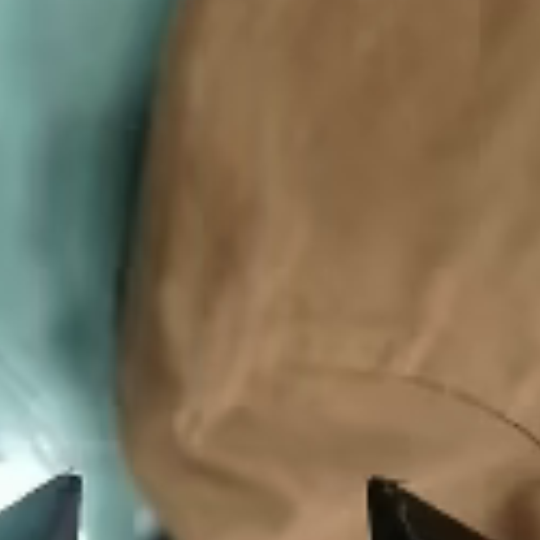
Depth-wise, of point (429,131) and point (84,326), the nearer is point (84,326).
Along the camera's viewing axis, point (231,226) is 199 mm out.
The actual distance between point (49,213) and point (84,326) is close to 25 mm.
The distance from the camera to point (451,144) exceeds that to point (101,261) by 48 mm.
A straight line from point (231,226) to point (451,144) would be 60 mm long.
